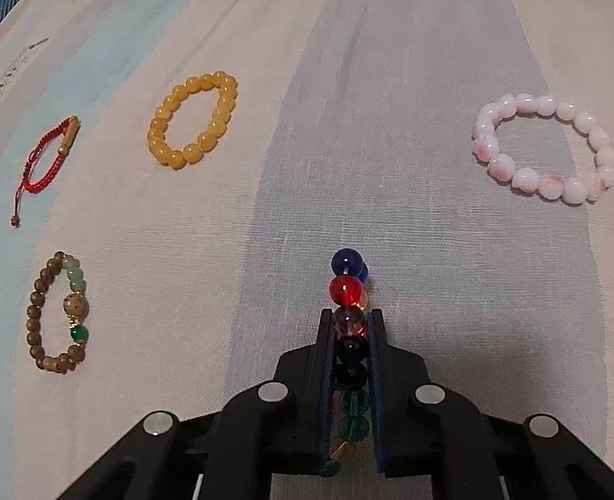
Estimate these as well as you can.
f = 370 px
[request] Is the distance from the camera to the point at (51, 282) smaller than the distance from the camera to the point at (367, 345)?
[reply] no
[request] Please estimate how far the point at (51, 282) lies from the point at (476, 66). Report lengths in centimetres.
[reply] around 27.4 cm
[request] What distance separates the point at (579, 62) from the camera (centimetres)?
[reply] around 16.4 cm
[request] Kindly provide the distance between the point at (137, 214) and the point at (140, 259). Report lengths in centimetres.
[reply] around 2.8 cm
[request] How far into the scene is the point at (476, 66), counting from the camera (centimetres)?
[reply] around 17.6 cm
